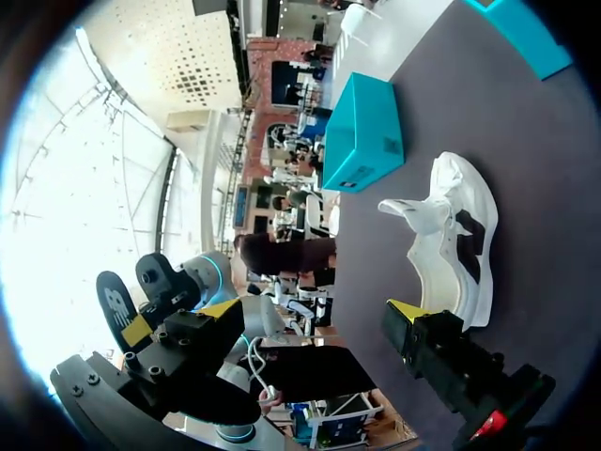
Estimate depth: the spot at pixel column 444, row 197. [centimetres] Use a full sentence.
The spot at pixel column 444, row 197 sits 22.3 centimetres from the camera.
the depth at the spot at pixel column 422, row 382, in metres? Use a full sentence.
In this image, the depth of the spot at pixel column 422, row 382 is roughly 0.277 metres.
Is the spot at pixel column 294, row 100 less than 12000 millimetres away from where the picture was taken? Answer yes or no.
yes
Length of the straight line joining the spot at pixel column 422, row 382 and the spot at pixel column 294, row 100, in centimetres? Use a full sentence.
A straight line from the spot at pixel column 422, row 382 to the spot at pixel column 294, row 100 would be 757.7 centimetres long.
